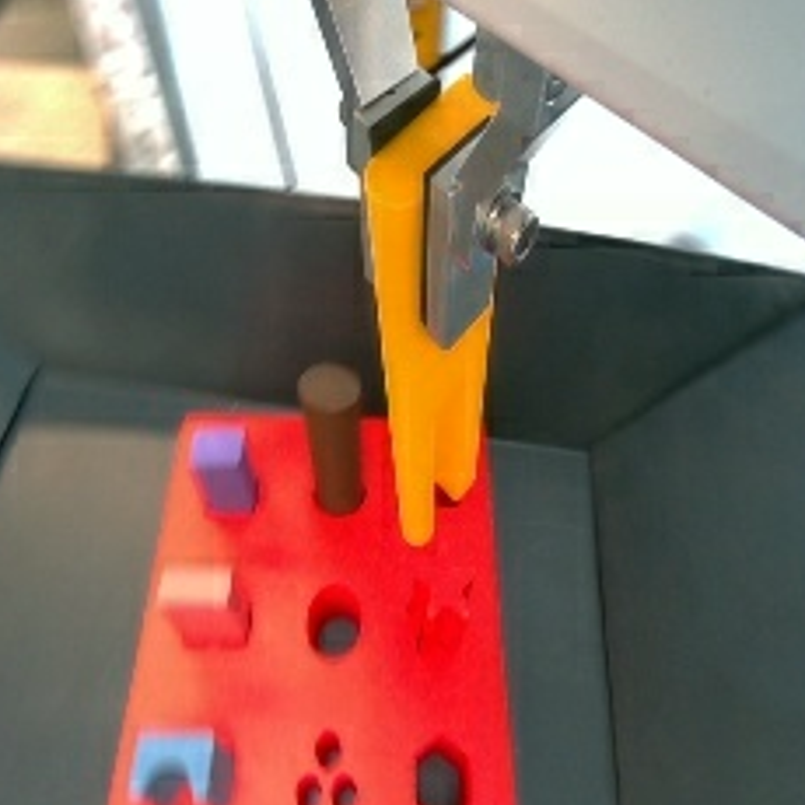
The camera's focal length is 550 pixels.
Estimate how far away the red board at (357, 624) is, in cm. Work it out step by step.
Actual size ≈ 22.6 cm
Endpoints: (145, 624), (498, 624)
Size in pixels = 498 − 145 = 353 px
Distance = focal length × actual size ÷ size in pixels = 550 × 22.6 ÷ 353 = 35.2 cm
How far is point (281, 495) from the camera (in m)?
0.388
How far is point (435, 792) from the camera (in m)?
0.347
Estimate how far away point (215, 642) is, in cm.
33.7
